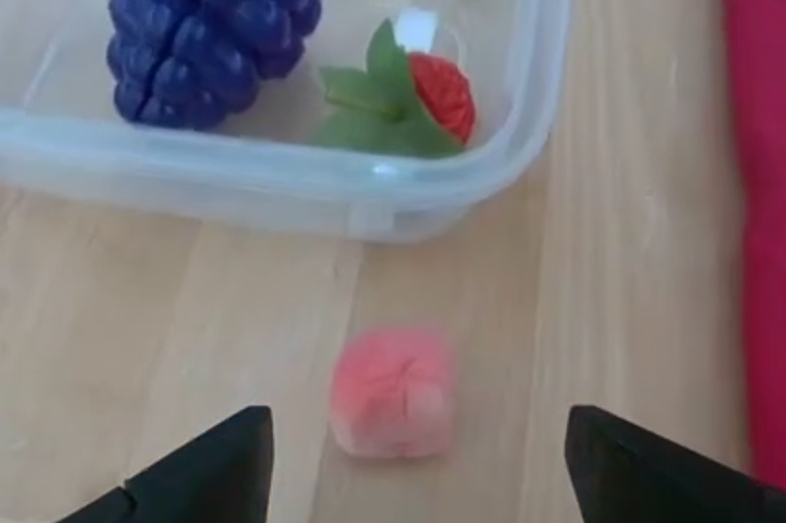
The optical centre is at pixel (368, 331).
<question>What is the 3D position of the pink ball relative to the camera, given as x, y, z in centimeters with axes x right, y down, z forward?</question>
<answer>(0.5, 1.4, 12.8)</answer>
